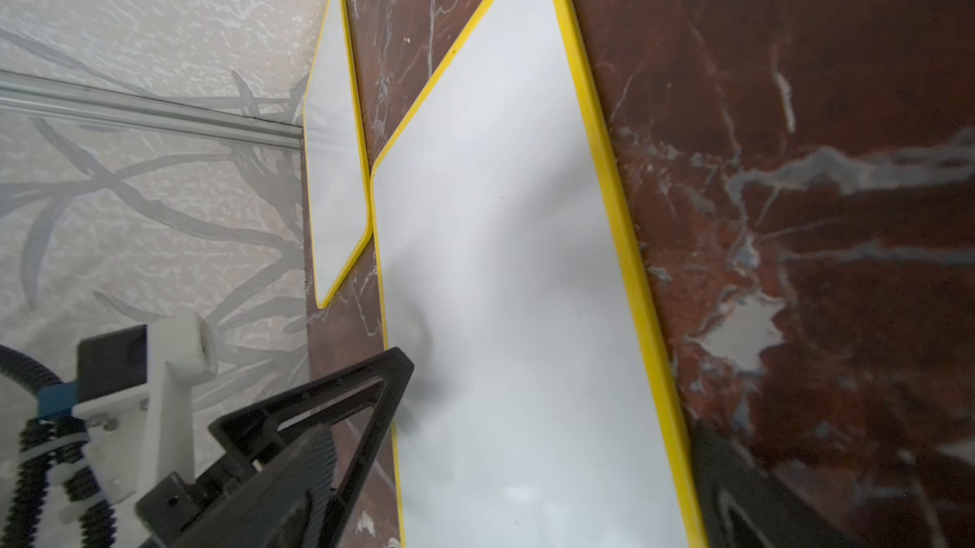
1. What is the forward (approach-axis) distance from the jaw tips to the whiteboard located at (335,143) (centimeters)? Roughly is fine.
About 32 cm along the axis.
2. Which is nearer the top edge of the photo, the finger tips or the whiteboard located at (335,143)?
The whiteboard located at (335,143) is nearer the top of the photo than the finger tips.
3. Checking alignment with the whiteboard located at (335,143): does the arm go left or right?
I'm going with left.
